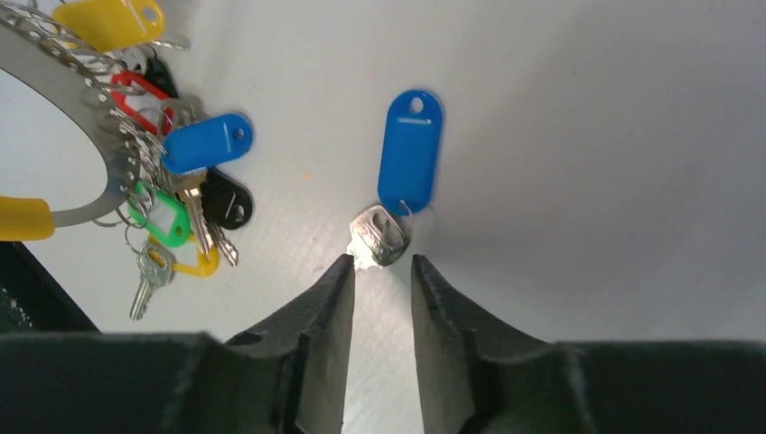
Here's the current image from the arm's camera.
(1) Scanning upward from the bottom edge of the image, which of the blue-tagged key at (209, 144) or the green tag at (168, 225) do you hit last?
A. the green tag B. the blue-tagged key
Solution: B
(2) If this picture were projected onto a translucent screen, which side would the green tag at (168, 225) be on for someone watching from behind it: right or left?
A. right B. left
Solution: A
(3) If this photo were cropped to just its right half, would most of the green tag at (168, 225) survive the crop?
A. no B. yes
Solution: A
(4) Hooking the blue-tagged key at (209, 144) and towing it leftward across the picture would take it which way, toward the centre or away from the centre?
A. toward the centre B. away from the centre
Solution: B
